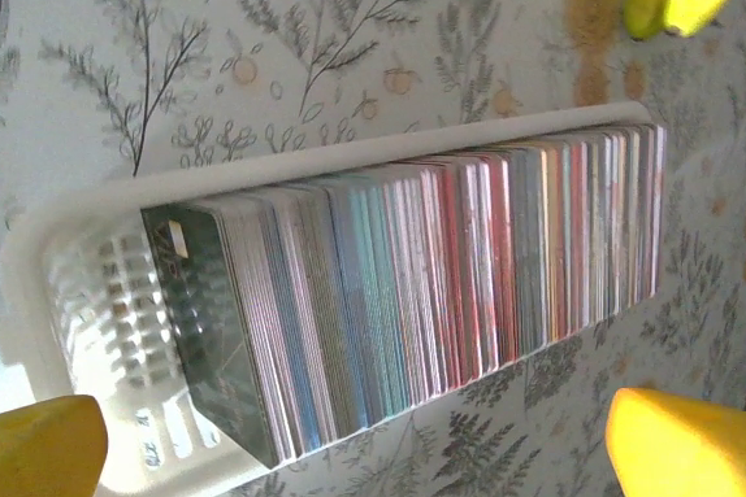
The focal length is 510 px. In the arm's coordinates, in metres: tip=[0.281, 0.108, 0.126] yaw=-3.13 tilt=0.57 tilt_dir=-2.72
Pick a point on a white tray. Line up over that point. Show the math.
White tray: at (82, 295)
Where the gripper would land: (249, 315)
Offset right in the image ~ -0.039 m
Offset up in the image ~ -0.004 m
Image right, in the arm's axes = (cos(yaw), sin(yaw)) = (cos(-3.13), sin(-3.13)) = (-1.000, -0.012)
Image up, in the arm's axes = (-sin(yaw), cos(yaw)) = (0.012, -1.000)
Move = offset right * image right + offset up * image up = -0.039 * (-1.000, -0.012) + (-0.004) * (0.012, -1.000) = (0.039, 0.004) m
Target = tip + move = (0.281, 0.108) + (0.039, 0.004) = (0.320, 0.112) m
Length of the move = sqrt(0.039**2 + 0.004**2) = 0.039 m
Lined up to begin with (within 0.02 m)? 0.039 >= 0.02, so no
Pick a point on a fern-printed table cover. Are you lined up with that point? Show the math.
Fern-printed table cover: at (108, 46)
Where the gripper would land: (249, 315)
Offset right in the image ~ -0.023 m
Offset up in the image ~ 0.077 m
Image right, in the arm's axes = (cos(yaw), sin(yaw)) = (cos(-3.13), sin(-3.13)) = (-1.000, -0.012)
Image up, in the arm's axes = (-sin(yaw), cos(yaw)) = (0.012, -1.000)
Move = offset right * image right + offset up * image up = -0.023 * (-1.000, -0.012) + 0.077 * (0.012, -1.000) = (0.024, -0.077) m
Target = tip + move = (0.281, 0.108) + (0.024, -0.077) = (0.305, 0.031) m
Length of the move = sqrt(0.024**2 + (-0.077)**2) = 0.081 m
Lined up (within 0.02 m)? 0.081 >= 0.02, so no
